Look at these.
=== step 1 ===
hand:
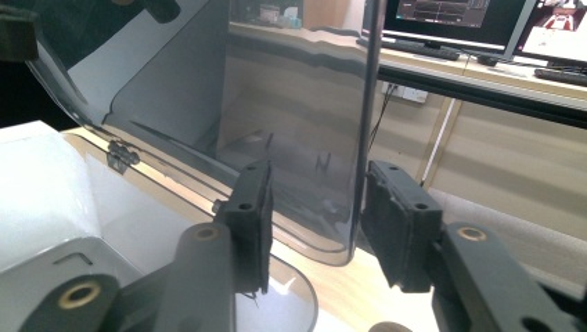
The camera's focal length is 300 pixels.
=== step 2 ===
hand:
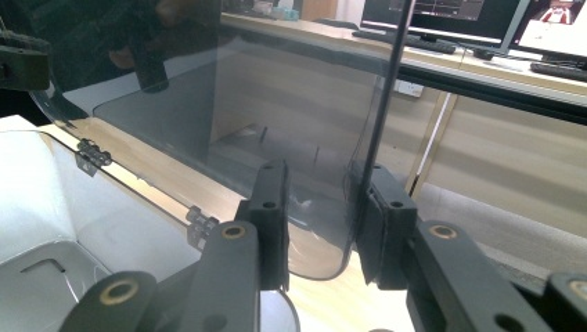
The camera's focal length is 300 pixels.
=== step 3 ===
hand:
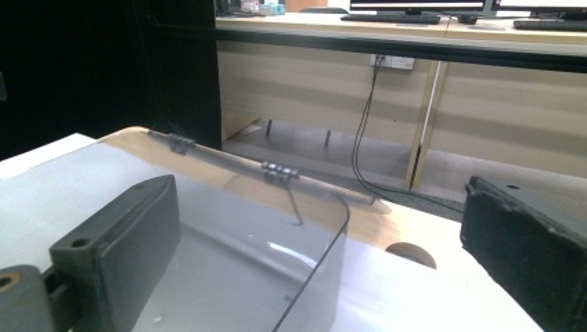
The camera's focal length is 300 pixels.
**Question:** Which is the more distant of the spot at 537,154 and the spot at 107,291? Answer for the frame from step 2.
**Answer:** The spot at 537,154

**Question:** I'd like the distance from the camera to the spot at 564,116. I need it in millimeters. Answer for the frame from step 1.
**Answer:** About 679 millimeters

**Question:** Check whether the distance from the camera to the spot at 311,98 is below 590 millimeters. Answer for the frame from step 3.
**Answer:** No

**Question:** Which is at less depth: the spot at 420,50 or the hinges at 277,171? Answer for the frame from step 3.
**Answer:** The hinges at 277,171

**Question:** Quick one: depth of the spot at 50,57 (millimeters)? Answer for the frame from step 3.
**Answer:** About 1044 millimeters

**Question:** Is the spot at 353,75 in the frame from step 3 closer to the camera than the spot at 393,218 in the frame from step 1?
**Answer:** No

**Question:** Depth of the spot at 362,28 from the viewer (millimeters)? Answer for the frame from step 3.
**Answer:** About 1173 millimeters

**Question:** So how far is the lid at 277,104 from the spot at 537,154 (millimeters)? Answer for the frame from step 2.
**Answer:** About 1271 millimeters

